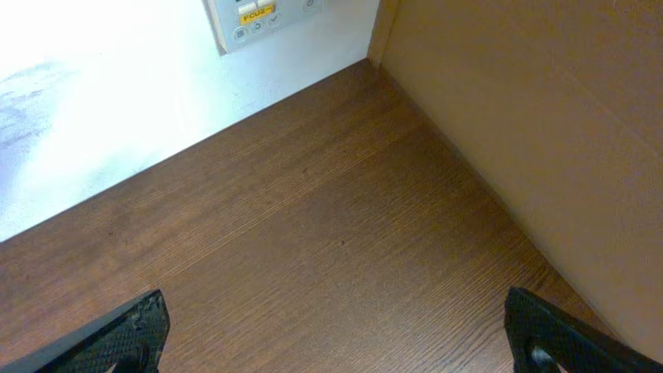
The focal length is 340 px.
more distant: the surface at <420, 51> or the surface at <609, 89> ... The surface at <420, 51>.
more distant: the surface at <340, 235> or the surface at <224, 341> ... The surface at <340, 235>.
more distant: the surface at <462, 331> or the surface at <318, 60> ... The surface at <318, 60>.
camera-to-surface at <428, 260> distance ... 17 inches.
